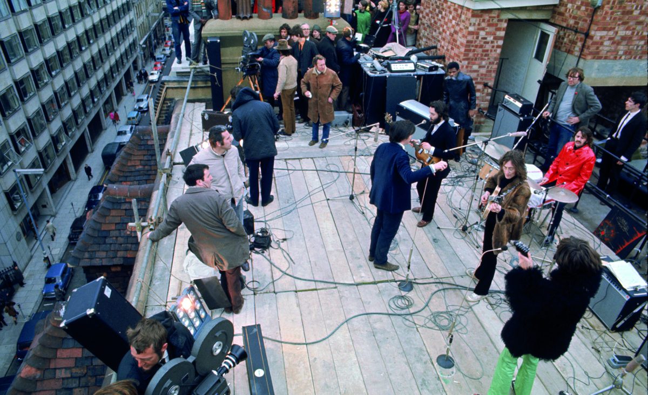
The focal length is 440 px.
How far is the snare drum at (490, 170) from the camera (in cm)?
584.8
